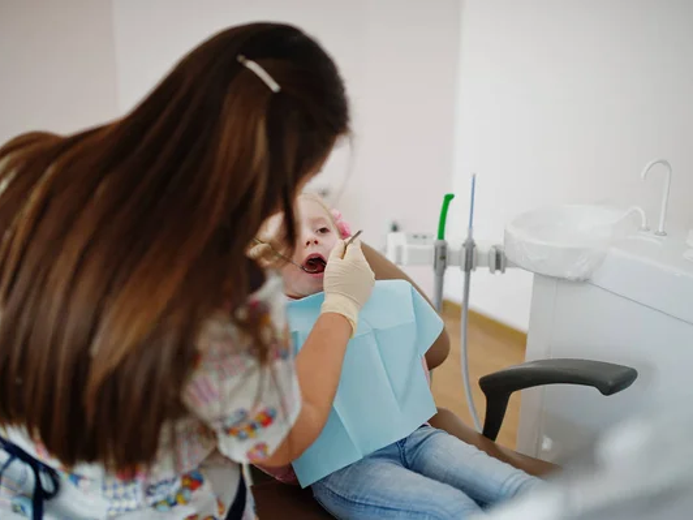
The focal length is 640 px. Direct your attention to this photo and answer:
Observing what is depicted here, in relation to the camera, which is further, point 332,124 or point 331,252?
point 331,252

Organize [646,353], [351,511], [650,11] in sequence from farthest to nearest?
[650,11], [646,353], [351,511]

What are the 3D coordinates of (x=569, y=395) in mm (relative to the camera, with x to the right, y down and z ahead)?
(512, 311, 1460)

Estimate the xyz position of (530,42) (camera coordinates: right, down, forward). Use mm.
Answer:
(646, -762, 2233)

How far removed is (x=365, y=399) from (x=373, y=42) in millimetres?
1699

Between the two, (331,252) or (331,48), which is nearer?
(331,252)

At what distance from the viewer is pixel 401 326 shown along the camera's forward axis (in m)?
1.24

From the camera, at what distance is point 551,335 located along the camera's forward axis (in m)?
1.47

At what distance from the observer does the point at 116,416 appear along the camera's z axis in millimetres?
630

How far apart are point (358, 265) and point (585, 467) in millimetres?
639

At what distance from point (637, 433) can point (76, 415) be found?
0.53m

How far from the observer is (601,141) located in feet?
6.77

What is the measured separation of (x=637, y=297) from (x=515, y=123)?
4.15ft

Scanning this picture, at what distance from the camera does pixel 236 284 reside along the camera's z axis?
622 millimetres

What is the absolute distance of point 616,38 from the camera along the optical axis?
1931mm

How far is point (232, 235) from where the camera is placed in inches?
24.9

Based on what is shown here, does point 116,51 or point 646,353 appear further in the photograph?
point 116,51

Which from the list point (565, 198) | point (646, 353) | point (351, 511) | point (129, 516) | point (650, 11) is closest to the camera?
point (129, 516)

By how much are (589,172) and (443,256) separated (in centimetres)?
94

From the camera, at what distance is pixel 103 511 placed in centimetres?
75

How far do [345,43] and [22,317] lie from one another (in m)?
2.05

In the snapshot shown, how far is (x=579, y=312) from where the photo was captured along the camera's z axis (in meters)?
1.39

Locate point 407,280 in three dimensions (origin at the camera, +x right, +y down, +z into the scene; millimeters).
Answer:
(126, 43, 1332)
